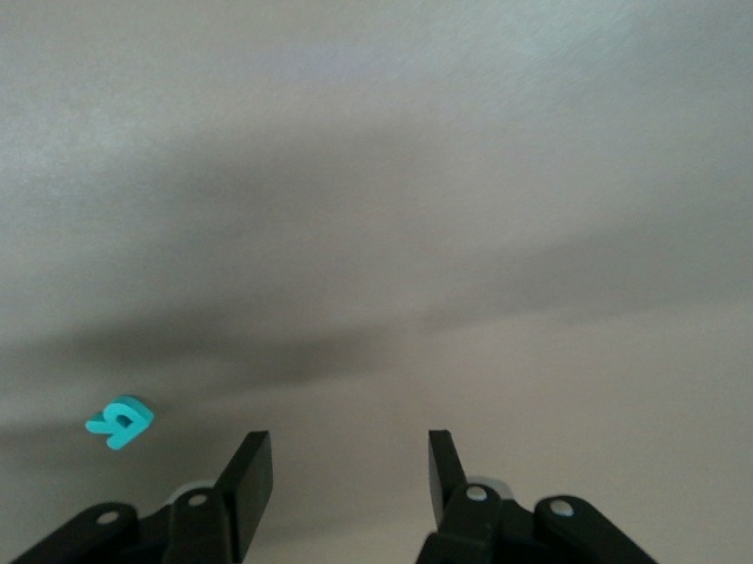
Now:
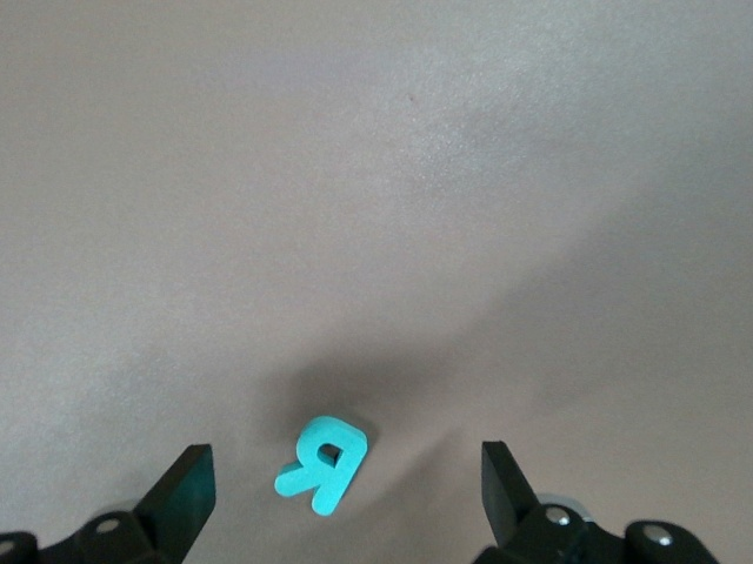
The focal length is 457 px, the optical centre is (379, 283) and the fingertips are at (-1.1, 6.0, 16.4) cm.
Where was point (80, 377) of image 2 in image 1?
out of view
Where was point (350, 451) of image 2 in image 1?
[137, 423]
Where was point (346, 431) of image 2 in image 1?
[136, 413]
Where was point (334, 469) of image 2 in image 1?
[125, 429]
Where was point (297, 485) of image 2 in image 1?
[99, 429]
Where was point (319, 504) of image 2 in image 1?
[112, 443]
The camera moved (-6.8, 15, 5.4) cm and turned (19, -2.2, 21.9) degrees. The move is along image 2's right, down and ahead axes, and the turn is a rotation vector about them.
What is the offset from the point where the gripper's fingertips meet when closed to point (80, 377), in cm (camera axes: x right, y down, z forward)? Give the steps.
In image 1: out of view, so can't triangulate
Depth by eye ≈ 17.7 cm
Right of the camera = (x - centre x) * depth / focal length = (80 - 379) * 17.7 / 457 = -11.6 cm
Down from the camera = (y - centre y) * depth / focal length = (377 - 283) * 17.7 / 457 = 3.6 cm
From the fingertips = (right, down, depth) - fingertips = (-11.6, 3.6, 17.7) - (-1.1, 6.0, 16.4) = (-10.5, -2.4, 1.3) cm
Would the fingertips close on that exact spot? no
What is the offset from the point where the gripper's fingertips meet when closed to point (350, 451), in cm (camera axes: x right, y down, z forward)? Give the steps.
In image 1: (137, 423)
Lens distortion: small
With the camera's turn undone = (137, 423) rotated by (-19, 2.2, -21.9) degrees = (224, 709)
Shift in y = 709 - 451 = 258 px
Pixels from centre = 709 - 283 = 426 px
Depth = (focal length * move down - pixels from centre * move ahead) / shift = (457 * 15 - 426 * 5.4) / 258 = (6855 - 2300.4) / 258 = 4554.6 / 258 = 17.7 cm
Right of the camera = (x - centre x) * depth / focal length = (350 - 379) * 17.7 / 457 = -1.1 cm
Down from the camera = (y - centre y) * depth / focal length = (451 - 283) * 17.7 / 457 = 6.5 cm
From the fingertips = (right, down, depth) - fingertips = (-1.1, 6.5, 17.7) - (-1.1, 6.0, 16.4) = (0.0, 0.5, 1.3) cm
Would the fingertips close on that exact spot? maybe
